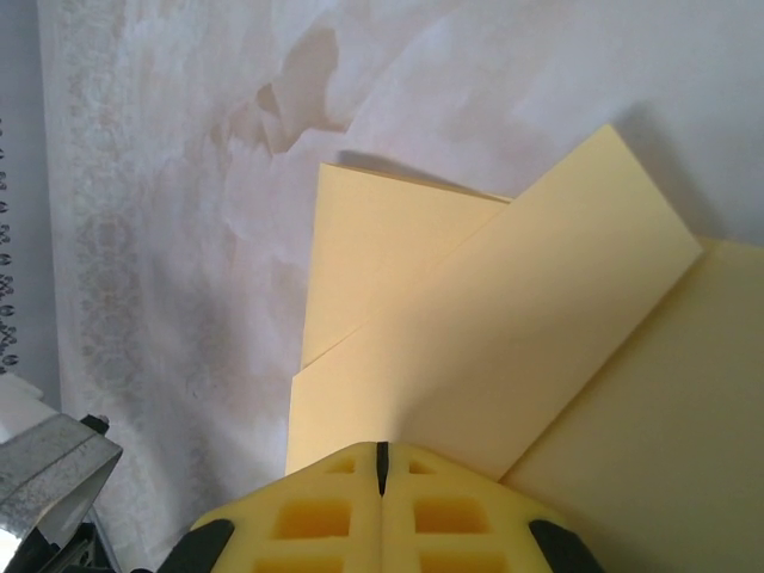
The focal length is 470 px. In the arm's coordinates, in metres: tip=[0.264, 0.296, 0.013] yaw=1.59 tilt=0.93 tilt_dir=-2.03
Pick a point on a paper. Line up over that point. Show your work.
Paper: at (462, 370)
Where the gripper would land: (406, 460)
Error right in the picture ≈ 0.016 m
Error up in the picture ≈ 0.022 m
Picture right, in the arm's axes = (cos(yaw), sin(yaw)) = (cos(1.59), sin(1.59)) = (-0.019, 1.000)
Picture up, in the arm's axes = (-sin(yaw), cos(yaw)) = (-1.000, -0.019)
Move = error right * picture right + error up * picture up = 0.016 * (-0.019, 1.000) + 0.022 * (-1.000, -0.019) = (-0.022, 0.016) m
Goal = tip + move = (0.264, 0.296) + (-0.022, 0.016) = (0.242, 0.312) m
Length of the move = sqrt((-0.022)^2 + 0.016^2) = 0.027 m
Lined up to begin with (within 0.02 m)? 0.027 >= 0.02, so no
